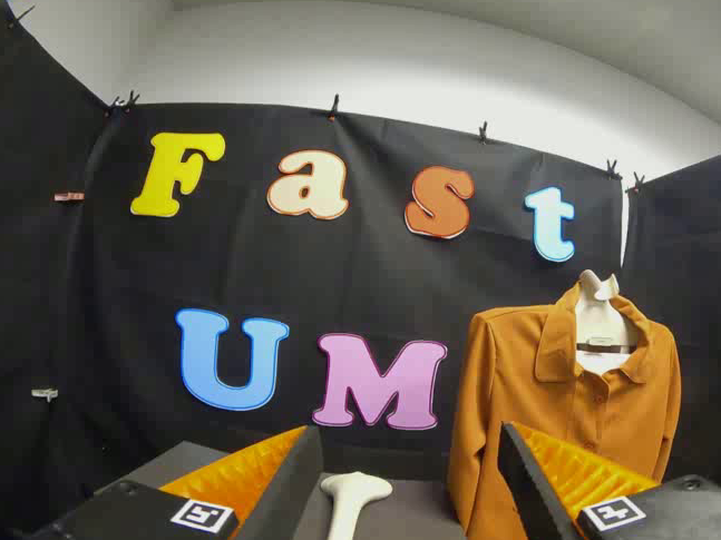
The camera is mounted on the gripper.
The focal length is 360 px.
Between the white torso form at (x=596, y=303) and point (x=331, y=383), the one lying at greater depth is point (x=331, y=383).
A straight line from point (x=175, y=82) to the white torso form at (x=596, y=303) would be 161.3 cm long.
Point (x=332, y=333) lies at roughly 97.4 cm from the camera.
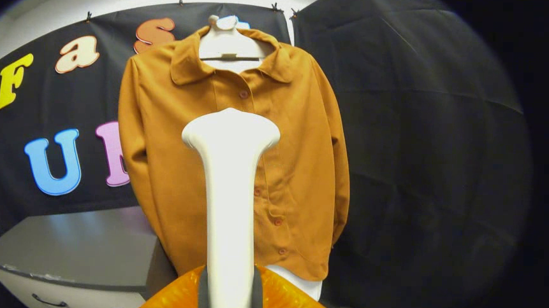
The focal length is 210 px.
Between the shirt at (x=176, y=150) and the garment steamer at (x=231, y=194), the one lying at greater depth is the shirt.
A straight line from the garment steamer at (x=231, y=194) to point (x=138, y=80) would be 32.6 cm long.
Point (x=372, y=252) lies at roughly 69.0 cm from the camera.
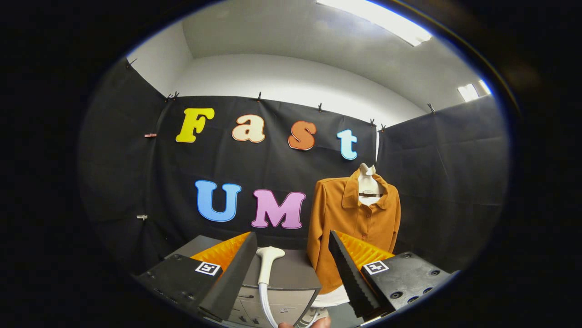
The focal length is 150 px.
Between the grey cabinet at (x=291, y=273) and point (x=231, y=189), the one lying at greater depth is point (x=231, y=189).
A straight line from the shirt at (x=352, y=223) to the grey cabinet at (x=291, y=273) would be 30.5 cm long.
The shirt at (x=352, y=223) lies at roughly 47.7 cm from the camera.
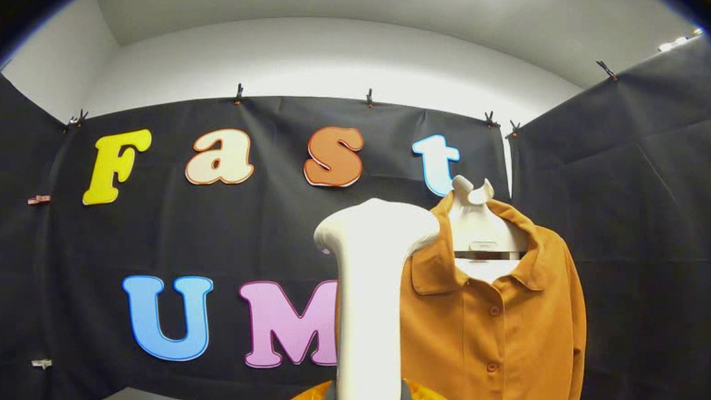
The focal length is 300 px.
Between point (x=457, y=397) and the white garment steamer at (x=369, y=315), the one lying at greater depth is point (x=457, y=397).
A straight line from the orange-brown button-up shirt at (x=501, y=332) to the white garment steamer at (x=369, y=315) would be 32.8 cm long.
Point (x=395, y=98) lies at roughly 121.9 cm from the camera.
